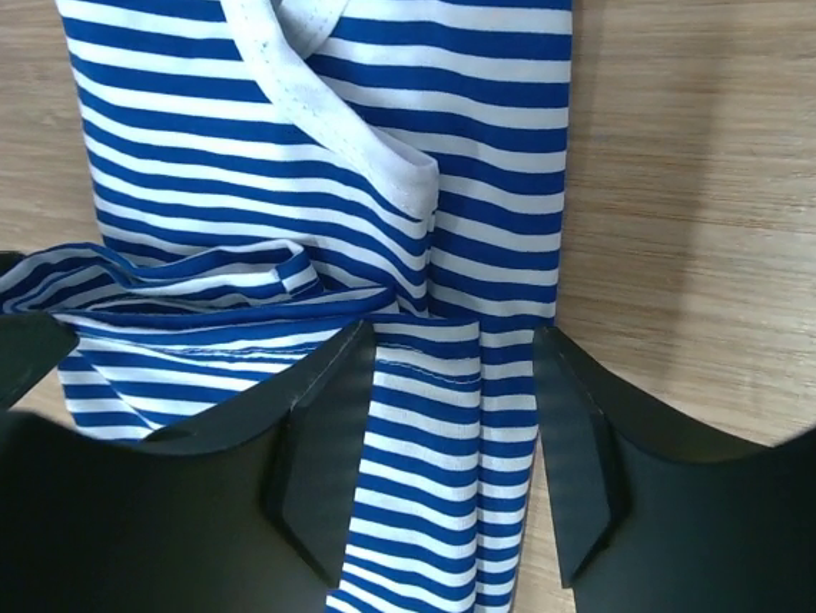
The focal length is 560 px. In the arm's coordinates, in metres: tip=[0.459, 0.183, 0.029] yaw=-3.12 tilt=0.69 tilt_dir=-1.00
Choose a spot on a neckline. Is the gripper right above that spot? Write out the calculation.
Neckline: at (395, 168)
Where the gripper would land: (449, 336)
Offset right in the picture ≈ -0.005 m
Offset up in the picture ≈ 0.046 m
Picture right, in the arm's axes = (cos(yaw), sin(yaw)) = (cos(-3.12), sin(-3.12)) = (-1.000, -0.022)
Picture up, in the arm's axes = (-sin(yaw), cos(yaw)) = (0.022, -1.000)
Move = offset right × picture right + offset up × picture up = -0.005 × (-1.000, -0.022) + 0.046 × (0.022, -1.000) = (0.006, -0.046) m
New position = tip + move = (0.459, 0.183) + (0.006, -0.046) = (0.465, 0.137) m
Distance to move = √(0.006² + (-0.046)²) = 0.046 m
Lined up (within 0.02 m)? 0.046 ≥ 0.02, so no
